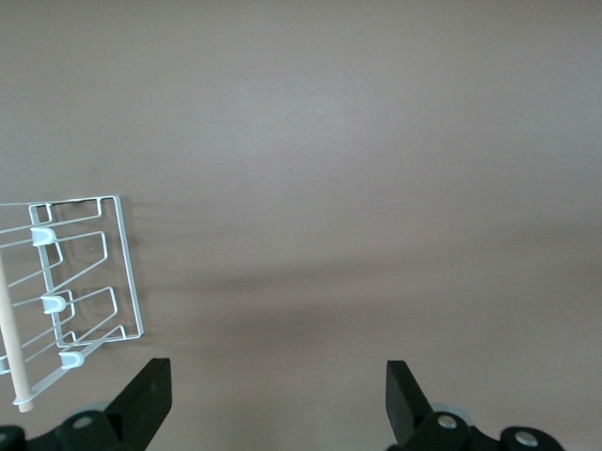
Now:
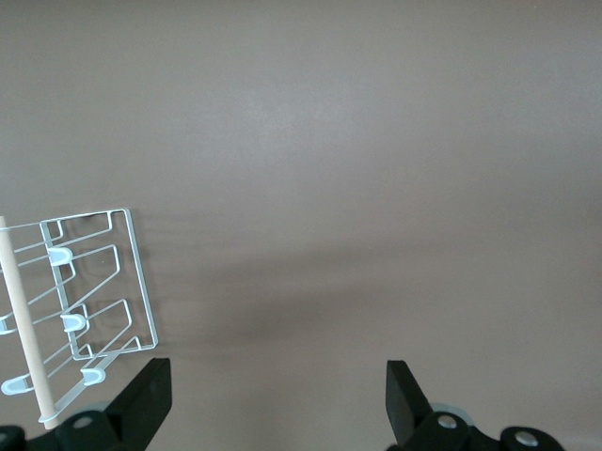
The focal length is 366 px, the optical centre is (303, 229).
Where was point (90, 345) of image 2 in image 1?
[75, 332]
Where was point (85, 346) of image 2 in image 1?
[69, 333]
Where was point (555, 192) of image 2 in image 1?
[549, 193]
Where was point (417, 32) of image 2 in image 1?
[413, 28]
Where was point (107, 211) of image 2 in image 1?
[97, 198]
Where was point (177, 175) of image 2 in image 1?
[168, 163]
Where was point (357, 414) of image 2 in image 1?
[343, 414]
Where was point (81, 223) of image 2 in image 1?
[70, 208]
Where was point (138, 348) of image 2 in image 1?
[123, 337]
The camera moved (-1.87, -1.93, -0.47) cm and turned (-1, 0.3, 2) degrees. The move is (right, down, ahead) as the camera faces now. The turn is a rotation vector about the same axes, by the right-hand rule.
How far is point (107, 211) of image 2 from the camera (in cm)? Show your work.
Same point in image 1: (97, 198)
Lens distortion: small
With the camera's turn undone = (97, 198) rotated by (1, -0.3, -2) degrees = (93, 199)
Parallax in x = 93 - 107 = -14 px
Pixels from centre = 93 - 303 = -210 px
Depth = (focal length * move right - pixels from centre * move ahead) / parallax = (366 * (-1.87) - (-210) * (-0.47)) / (-14) = (-684.42 - 98.7) / (-14) = -783.12 / (-14) = 55.9 cm
